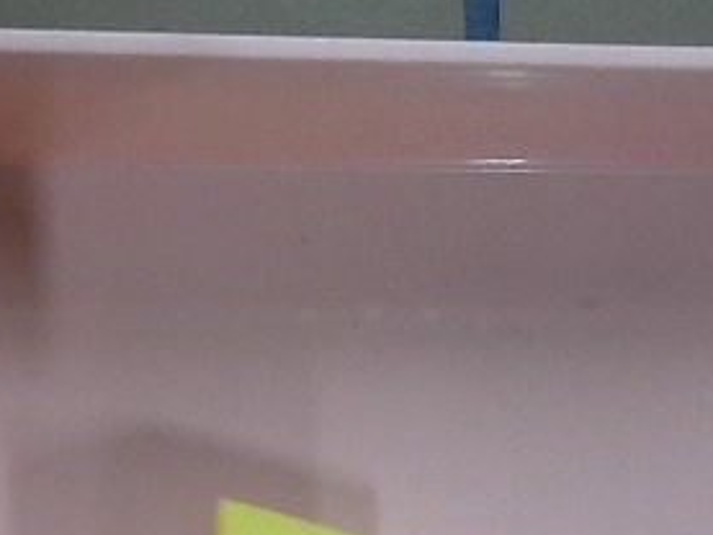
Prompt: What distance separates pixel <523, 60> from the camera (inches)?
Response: 8.9

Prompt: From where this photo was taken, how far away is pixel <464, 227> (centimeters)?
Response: 32.5

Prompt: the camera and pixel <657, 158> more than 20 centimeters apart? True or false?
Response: true

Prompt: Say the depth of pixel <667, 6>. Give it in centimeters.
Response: 34.5

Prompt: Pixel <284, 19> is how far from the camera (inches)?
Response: 12.6

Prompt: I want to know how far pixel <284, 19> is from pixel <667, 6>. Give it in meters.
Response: 0.107

